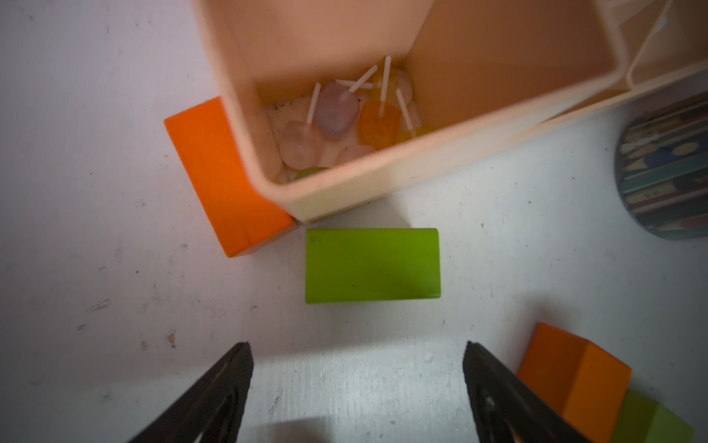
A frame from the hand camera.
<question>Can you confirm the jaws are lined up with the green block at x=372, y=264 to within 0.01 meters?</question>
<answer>nope</answer>
